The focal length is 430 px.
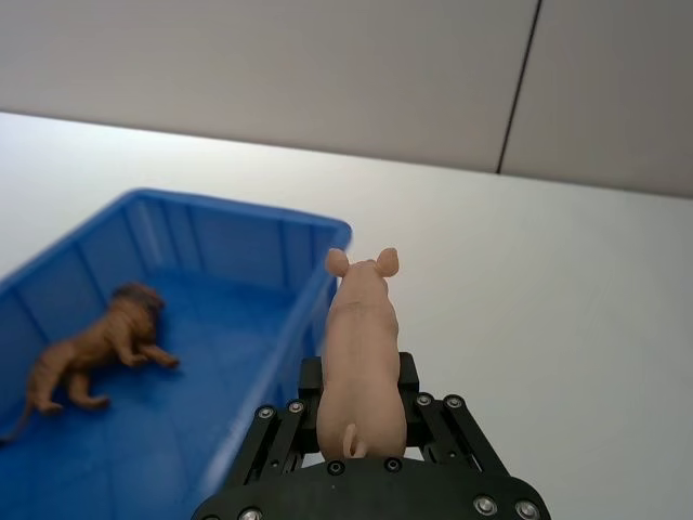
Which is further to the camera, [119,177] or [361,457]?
[119,177]

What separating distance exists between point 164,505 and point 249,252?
0.171 meters

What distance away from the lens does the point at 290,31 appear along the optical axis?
1.556 feet

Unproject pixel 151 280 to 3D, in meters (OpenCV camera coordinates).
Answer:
(-0.158, 0.016, 0.347)

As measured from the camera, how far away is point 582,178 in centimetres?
48.8

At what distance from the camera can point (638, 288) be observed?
1.142 ft

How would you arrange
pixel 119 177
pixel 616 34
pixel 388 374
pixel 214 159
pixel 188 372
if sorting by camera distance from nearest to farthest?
pixel 388 374, pixel 188 372, pixel 616 34, pixel 119 177, pixel 214 159

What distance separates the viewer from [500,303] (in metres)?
0.335

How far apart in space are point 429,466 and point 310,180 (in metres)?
0.409

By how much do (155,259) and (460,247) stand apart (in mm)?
266

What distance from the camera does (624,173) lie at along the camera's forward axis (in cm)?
47.3

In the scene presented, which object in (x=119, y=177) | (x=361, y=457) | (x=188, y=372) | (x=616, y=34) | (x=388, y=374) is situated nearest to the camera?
(x=361, y=457)

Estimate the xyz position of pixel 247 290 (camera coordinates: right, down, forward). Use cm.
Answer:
(-7.7, 2.4, 33.9)

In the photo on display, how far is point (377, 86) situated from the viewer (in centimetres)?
48.8

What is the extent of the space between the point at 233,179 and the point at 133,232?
179mm

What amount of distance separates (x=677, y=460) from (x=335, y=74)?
45.9 cm

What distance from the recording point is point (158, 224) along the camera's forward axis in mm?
334

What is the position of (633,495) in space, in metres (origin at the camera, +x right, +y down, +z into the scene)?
(0.151, 0.123, 0.222)

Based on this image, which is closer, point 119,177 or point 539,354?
point 539,354

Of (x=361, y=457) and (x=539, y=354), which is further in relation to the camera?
(x=539, y=354)

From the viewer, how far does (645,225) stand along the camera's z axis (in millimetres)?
417

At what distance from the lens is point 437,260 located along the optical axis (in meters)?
0.377

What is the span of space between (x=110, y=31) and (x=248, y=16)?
0.190 metres
